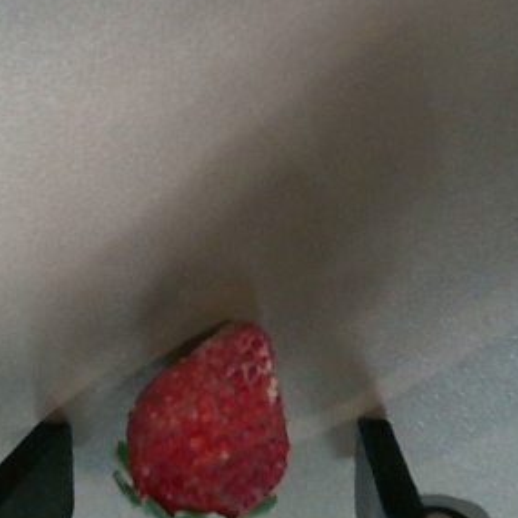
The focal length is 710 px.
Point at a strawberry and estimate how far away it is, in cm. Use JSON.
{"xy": [206, 451], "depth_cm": 11.9}
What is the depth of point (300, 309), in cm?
13.5
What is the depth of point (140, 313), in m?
0.134
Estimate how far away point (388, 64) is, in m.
0.114
